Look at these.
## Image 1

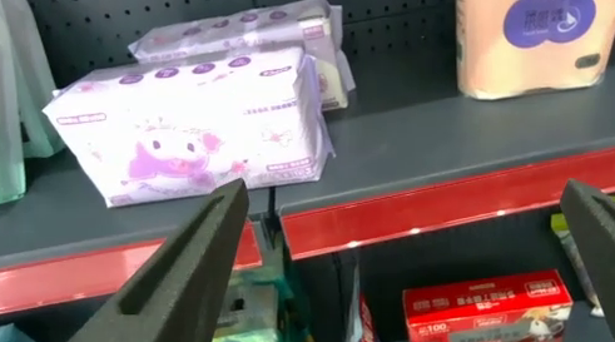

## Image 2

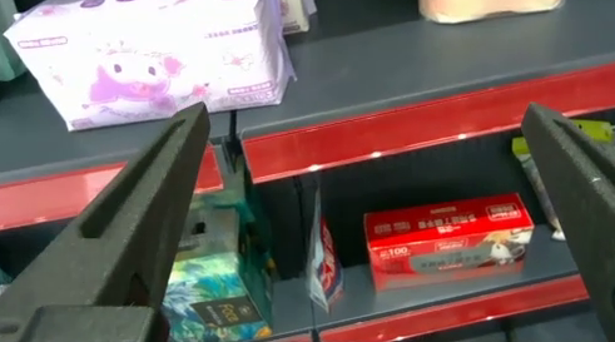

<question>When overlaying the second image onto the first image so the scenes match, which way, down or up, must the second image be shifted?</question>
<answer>down</answer>
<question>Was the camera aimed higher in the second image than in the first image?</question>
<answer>no</answer>
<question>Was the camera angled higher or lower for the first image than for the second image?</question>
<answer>higher</answer>
